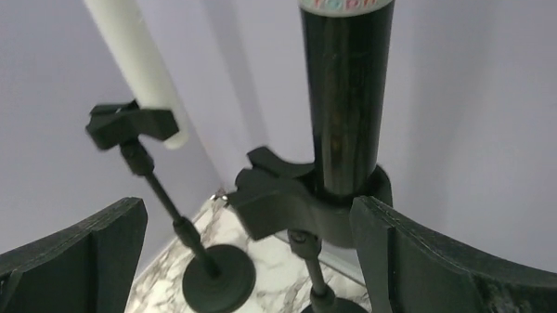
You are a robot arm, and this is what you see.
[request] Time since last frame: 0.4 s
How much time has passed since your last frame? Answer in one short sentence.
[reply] It has been 0.4 s since the last frame.
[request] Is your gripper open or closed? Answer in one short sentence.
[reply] My gripper is open.
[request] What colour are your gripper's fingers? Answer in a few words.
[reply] They are black.
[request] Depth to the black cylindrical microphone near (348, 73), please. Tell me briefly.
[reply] 145 mm or so.
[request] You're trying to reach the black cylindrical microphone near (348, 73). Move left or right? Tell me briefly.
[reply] Should be right.
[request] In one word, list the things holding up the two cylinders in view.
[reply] Stands
